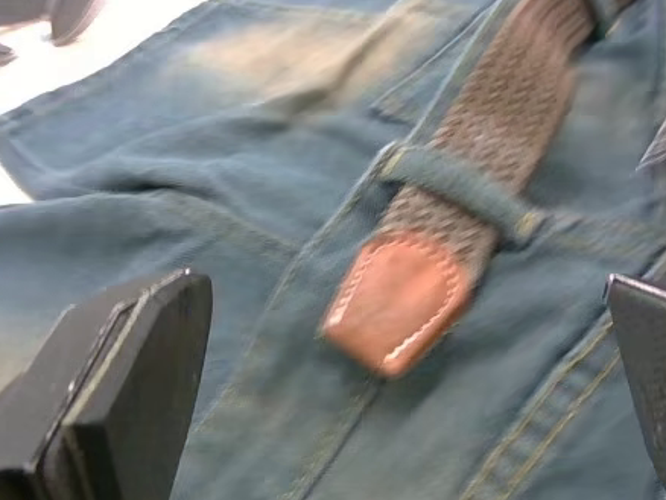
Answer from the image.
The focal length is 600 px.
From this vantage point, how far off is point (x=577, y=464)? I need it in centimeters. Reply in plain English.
The estimated depth of point (x=577, y=464) from the camera is 16.7cm.

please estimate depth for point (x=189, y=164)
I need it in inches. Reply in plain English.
Relative to the camera, point (x=189, y=164) sits at a depth of 11.4in.

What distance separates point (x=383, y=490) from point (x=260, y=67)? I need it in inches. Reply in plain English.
The distance of point (x=383, y=490) from point (x=260, y=67) is about 10.1in.

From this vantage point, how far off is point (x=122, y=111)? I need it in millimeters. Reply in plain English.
Relative to the camera, point (x=122, y=111) sits at a depth of 368mm.

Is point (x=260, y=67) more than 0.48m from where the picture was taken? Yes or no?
No.

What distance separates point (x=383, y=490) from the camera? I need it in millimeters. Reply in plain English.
Along the camera's viewing axis, point (x=383, y=490) is 180mm out.

